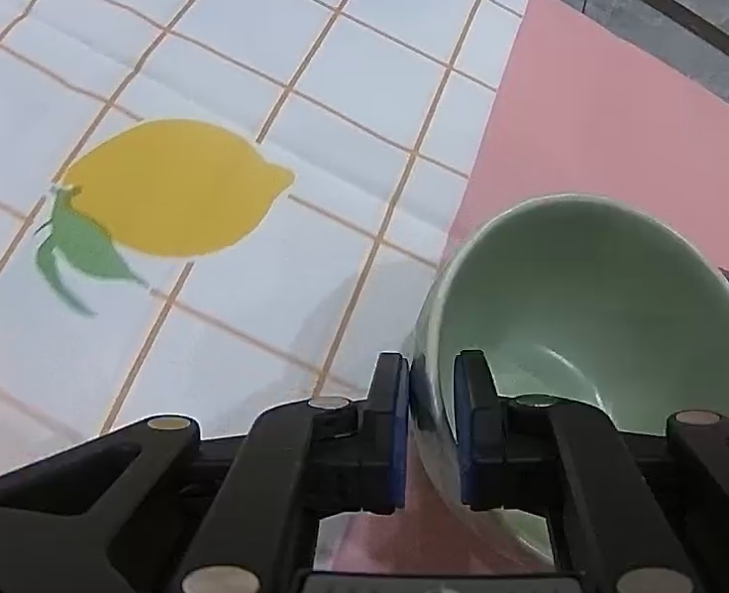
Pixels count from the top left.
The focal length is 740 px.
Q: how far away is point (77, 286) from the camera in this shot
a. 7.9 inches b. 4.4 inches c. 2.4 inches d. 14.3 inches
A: a
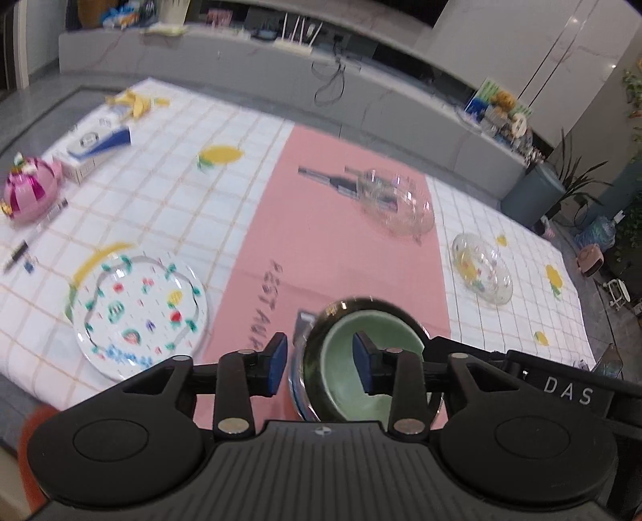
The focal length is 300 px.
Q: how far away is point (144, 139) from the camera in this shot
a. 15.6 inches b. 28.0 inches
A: a
